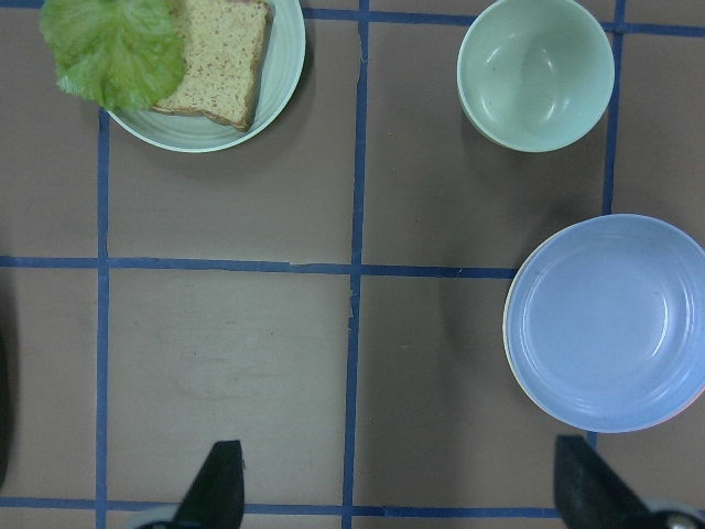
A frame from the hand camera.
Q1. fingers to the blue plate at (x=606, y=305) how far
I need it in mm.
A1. 404 millimeters

